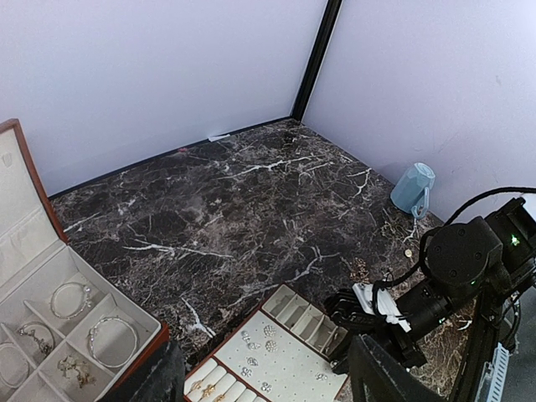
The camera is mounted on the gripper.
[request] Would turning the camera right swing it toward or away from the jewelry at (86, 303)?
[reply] away from
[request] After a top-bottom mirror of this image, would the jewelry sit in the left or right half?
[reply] left
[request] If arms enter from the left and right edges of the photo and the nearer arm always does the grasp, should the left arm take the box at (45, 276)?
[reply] yes
